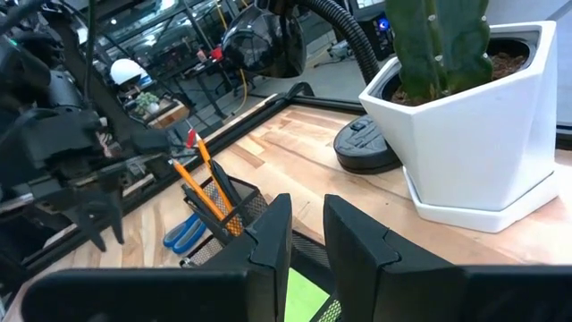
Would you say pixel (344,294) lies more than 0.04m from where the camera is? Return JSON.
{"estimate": true}

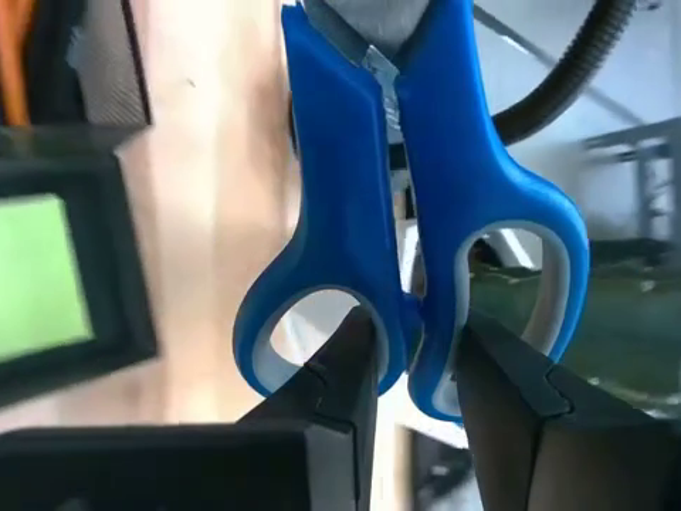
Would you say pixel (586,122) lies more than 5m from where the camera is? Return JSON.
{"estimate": false}

